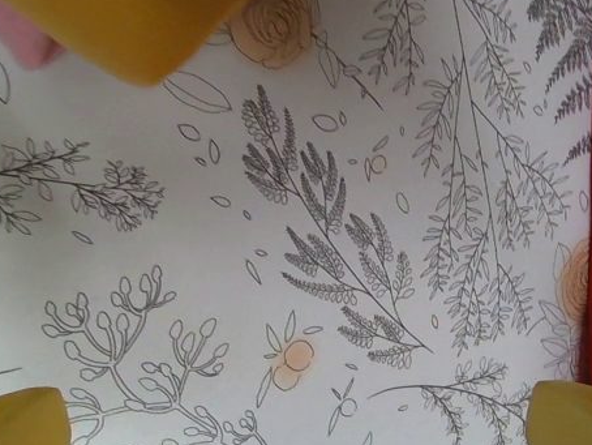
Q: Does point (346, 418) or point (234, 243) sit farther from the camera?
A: Point (346, 418).
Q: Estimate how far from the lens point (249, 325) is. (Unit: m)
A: 0.157 meters.
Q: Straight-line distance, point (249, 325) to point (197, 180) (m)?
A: 0.048 meters.
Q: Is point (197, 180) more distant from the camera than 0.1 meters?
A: Yep.
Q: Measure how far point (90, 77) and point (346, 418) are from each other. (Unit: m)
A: 0.135 meters.
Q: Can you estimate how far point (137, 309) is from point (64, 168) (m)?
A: 0.043 meters.
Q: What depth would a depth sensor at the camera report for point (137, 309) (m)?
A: 0.142 meters.
